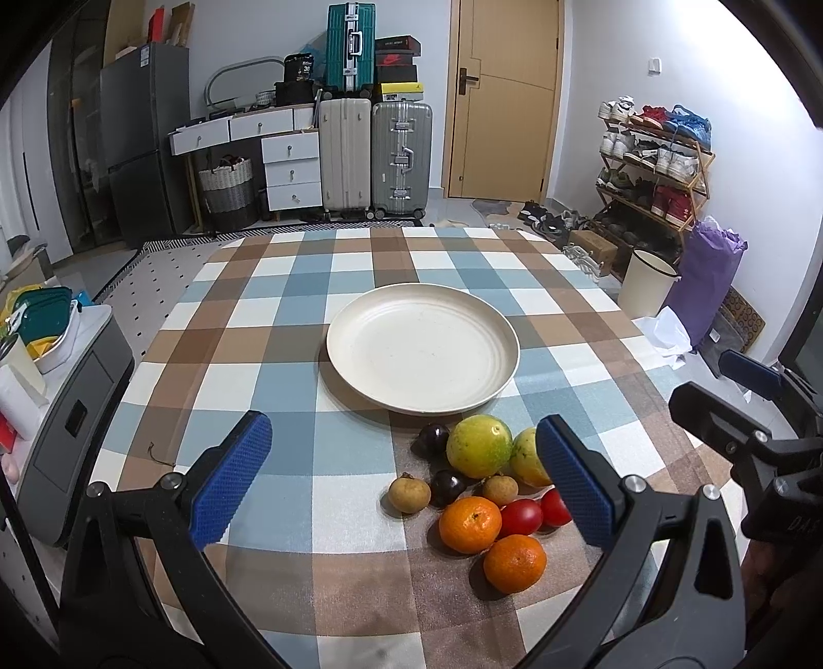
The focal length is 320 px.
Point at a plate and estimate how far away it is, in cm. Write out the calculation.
Location: (421, 349)
Opposite edges: (327, 348), (519, 348)
Apparent size = 519 - 327 = 192 px
Real size: about 23.3 cm
Depth = focal length * real size / apparent size = 320 * 23.3 / 192 = 38.8 cm
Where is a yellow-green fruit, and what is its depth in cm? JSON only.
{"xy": [478, 446], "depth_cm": 23.8}
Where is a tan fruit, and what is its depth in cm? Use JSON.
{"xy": [498, 489], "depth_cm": 23.3}
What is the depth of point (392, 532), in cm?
22.3
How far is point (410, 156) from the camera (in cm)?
209.8
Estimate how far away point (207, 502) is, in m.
0.063
